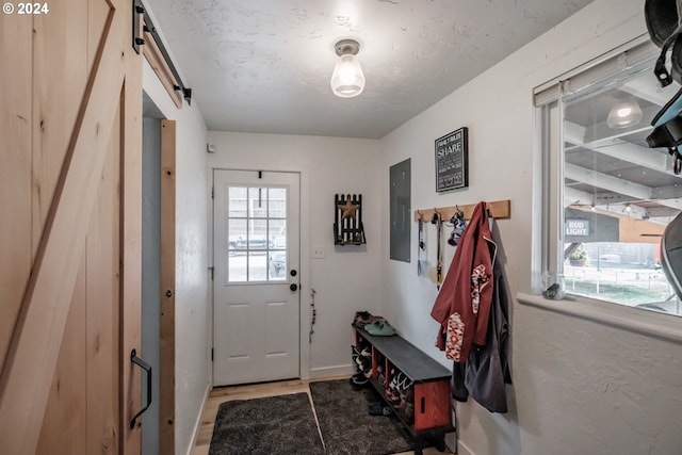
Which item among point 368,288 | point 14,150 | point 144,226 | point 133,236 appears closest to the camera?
point 14,150

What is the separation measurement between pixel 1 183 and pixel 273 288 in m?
2.66

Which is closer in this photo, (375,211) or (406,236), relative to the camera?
(406,236)

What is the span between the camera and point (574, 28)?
1.35 meters

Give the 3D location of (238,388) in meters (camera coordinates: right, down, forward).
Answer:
(-0.93, 1.45, 2.96)

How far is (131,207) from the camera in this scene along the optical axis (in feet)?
3.14

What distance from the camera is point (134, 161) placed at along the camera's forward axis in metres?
0.98

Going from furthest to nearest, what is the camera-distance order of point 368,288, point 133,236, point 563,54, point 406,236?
point 368,288 → point 406,236 → point 563,54 → point 133,236

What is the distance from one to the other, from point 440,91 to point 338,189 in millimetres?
1380

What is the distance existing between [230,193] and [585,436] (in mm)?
2865

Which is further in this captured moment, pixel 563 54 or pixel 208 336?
pixel 208 336

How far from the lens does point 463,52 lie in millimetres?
1659

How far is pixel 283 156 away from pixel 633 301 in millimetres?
2661

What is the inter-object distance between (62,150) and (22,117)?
0.36 feet

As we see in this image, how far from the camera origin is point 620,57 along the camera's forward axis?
1222 millimetres

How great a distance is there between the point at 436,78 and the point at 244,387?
2939 mm

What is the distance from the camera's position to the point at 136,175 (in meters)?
1.00

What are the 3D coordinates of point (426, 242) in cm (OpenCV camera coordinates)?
(65, 11, 246)

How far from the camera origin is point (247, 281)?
304 cm

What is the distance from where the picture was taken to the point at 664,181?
1.19m

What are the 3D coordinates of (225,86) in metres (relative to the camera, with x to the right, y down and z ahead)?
(-0.73, -0.89, 2.07)

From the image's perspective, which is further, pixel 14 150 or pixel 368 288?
pixel 368 288

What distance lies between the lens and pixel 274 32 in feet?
4.85
